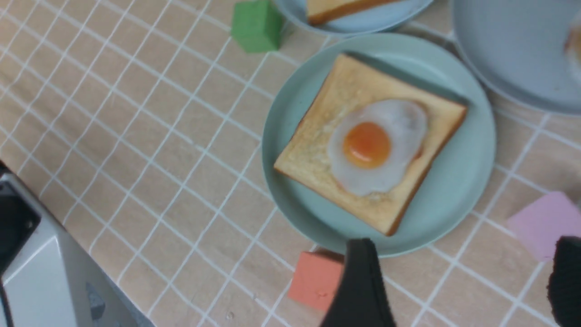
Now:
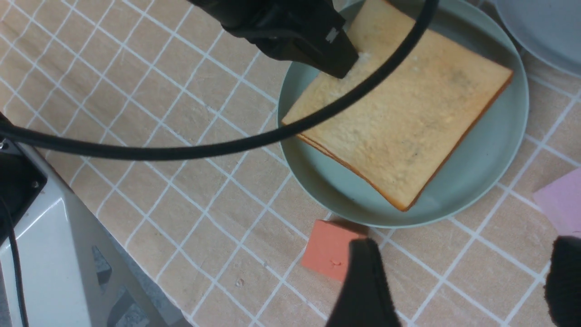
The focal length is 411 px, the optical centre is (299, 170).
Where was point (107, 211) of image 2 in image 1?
[99, 249]
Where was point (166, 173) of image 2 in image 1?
[157, 210]
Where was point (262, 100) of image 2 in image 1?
[247, 137]
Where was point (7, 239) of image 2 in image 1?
[1, 279]
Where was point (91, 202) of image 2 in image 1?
[84, 240]
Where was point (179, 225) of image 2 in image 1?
[170, 261]
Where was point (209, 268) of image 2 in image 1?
[199, 302]
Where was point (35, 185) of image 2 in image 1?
[29, 225]
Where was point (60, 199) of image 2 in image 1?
[53, 237]
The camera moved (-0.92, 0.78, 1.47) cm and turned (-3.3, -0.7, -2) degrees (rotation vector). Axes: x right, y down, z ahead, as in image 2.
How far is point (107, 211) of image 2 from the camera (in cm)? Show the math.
In image 1: (99, 249)
Lens distortion: small
With the camera's turn undone = (99, 249) rotated by (3.3, 0.7, 2) degrees = (105, 218)
Disparity in y = 218 - 211 = 7 px, too small to triangulate
Depth by eye ~ 40.9 cm
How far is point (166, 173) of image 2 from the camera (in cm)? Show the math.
In image 1: (157, 210)
Lens distortion: small
With the camera's turn undone = (157, 210) rotated by (3.3, 0.7, 2) degrees = (162, 181)
Disparity in y = 181 - 173 = 8 px, too small to triangulate
Depth by eye ~ 39.4 cm
